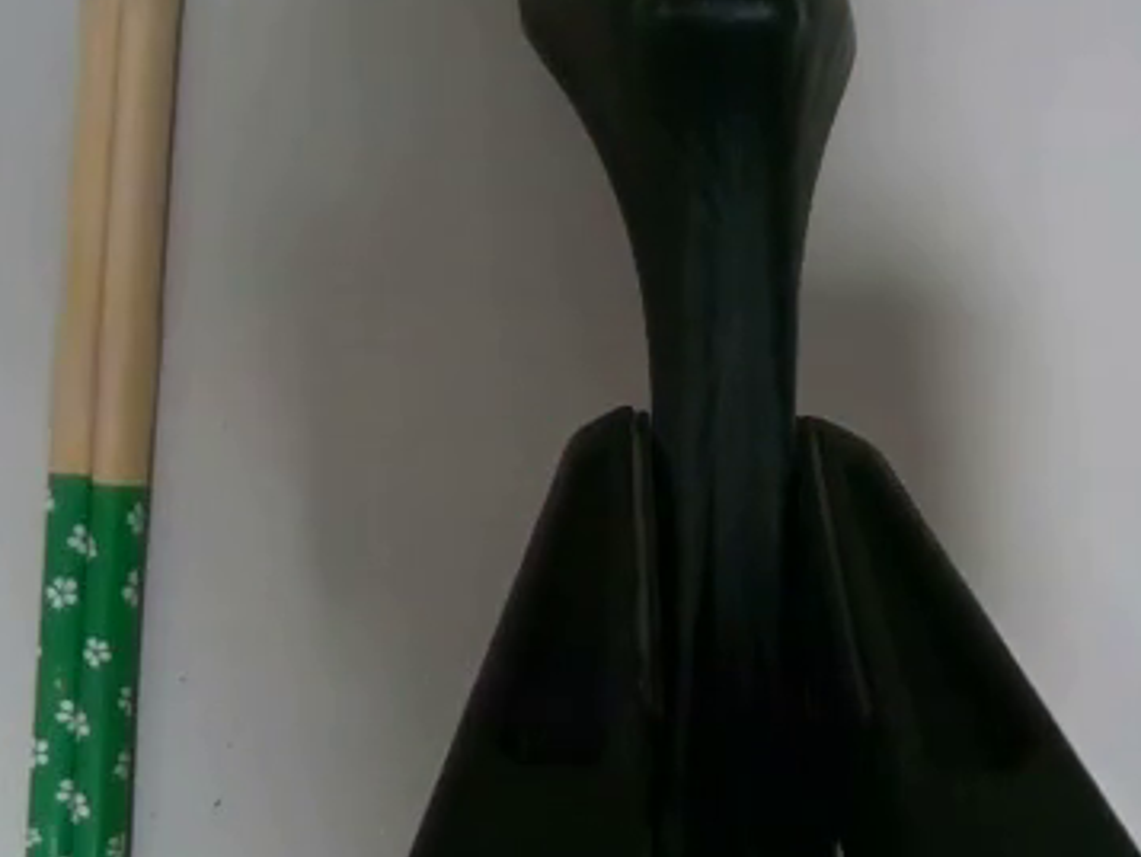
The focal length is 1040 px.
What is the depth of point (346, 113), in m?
0.159
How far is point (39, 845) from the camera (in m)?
0.158
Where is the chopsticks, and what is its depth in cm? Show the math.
Location: (107, 449)
Edges: (51, 436), (153, 442)
Size in pixels = √((153 - 51)² + (442 - 436)²) = 102 px
Real size ≈ 1.5 cm
Distance from the camera = focal length · real size / size in pixels = 1040 · 1.5 / 102 = 15.3 cm
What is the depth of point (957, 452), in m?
0.169
